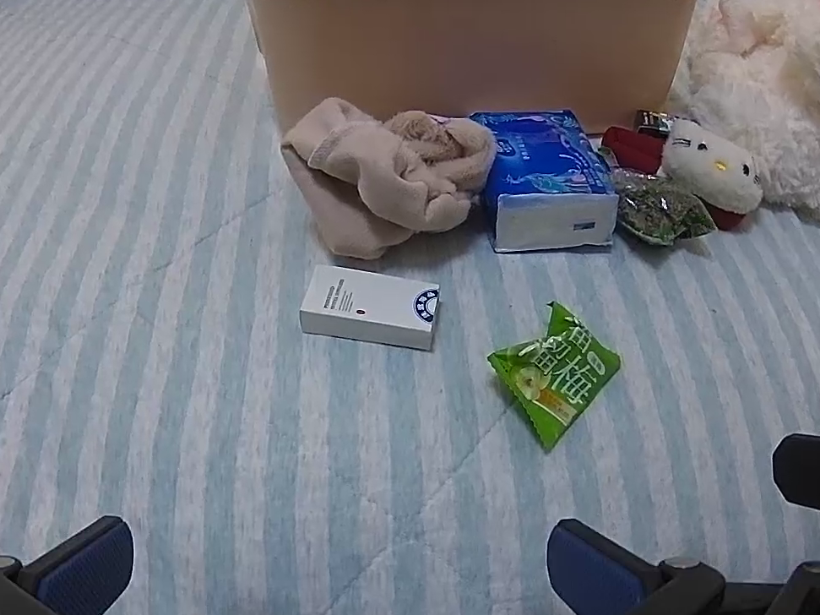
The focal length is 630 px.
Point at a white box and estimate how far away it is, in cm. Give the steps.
Pixel: (371, 308)
Edge pixels: (304, 297), (436, 317)
Size in pixels = √((436 − 304)² + (317 − 297)²) = 134 px
Real size ≈ 5.9 cm
Depth = focal length × real size ÷ size in pixels = 630 × 5.9 ÷ 134 = 27.7 cm
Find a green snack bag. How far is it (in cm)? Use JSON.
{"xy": [556, 379], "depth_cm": 25.9}
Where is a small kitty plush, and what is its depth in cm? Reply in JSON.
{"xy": [708, 164], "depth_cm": 30.5}
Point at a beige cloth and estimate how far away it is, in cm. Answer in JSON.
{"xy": [391, 182], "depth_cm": 26.5}
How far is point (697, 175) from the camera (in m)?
0.310
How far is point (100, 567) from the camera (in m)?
0.125
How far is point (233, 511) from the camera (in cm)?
24.2
